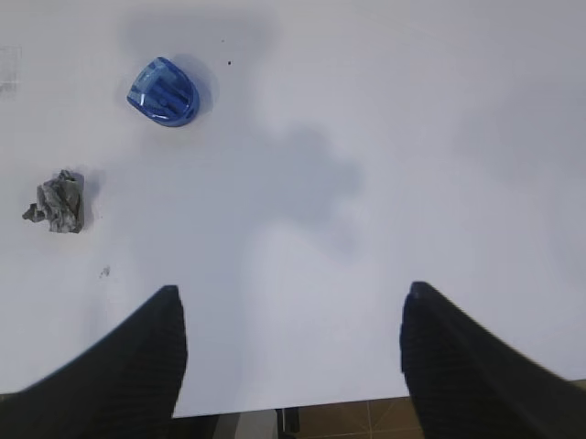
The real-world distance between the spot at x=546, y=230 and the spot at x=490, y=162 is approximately 2.2 inches.
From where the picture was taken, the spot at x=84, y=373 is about 3.0 inches away.
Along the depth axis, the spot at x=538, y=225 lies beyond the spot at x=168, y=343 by 7.4 inches.
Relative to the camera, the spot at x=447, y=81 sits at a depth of 11.6 inches.
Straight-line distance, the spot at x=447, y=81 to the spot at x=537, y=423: 10.5 inches.
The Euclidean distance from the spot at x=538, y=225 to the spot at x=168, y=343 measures 10.4 inches.
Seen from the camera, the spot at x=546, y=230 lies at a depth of 11.5 inches.
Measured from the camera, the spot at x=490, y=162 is 11.5 inches away.
